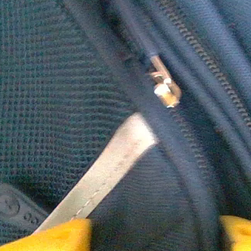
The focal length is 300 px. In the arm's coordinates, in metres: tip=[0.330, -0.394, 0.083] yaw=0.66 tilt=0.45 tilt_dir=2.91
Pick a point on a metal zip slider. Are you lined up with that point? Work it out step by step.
Metal zip slider: at (164, 87)
Spot straight below the gripper: (153, 231)
Gap right in the image ≈ 0.005 m
Gap up in the image ≈ 0.044 m
Image right, in the arm's axes = (cos(yaw), sin(yaw)) = (cos(0.66), sin(0.66)) = (0.790, 0.613)
Image up, in the arm's axes = (-sin(yaw), cos(yaw)) = (-0.613, 0.790)
Move = gap right · image right + gap up · image up = 0.005 · (0.790, 0.613) + 0.044 · (-0.613, 0.790) = (-0.023, 0.038) m
New position = tip + move = (0.330, -0.394) + (-0.023, 0.038) = (0.307, -0.356) m
Distance to move = √((-0.023)² + 0.038²) = 0.044 m
Lined up (within 0.02 m)? 0.044 ≥ 0.02, so no
